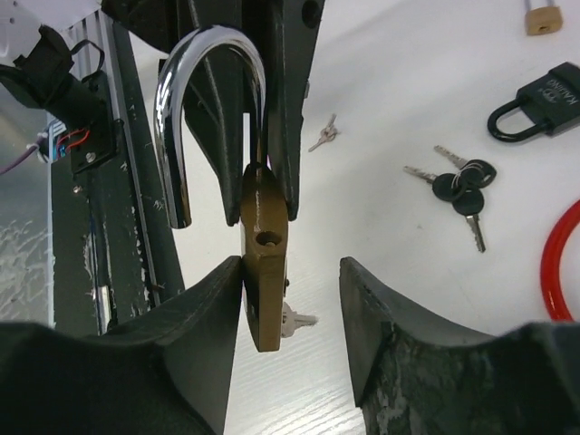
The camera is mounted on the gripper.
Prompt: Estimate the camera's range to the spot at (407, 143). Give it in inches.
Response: Somewhere near 14.3 inches.

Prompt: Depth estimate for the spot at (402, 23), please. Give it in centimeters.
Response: Its depth is about 43.4 centimeters.

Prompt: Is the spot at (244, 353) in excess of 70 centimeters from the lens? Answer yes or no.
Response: No

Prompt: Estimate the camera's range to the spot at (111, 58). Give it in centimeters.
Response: Around 60.0 centimeters.

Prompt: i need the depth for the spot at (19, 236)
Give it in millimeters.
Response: About 476 millimeters from the camera.

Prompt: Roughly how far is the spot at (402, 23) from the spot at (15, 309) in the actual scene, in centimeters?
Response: Estimated: 58.8 centimeters.

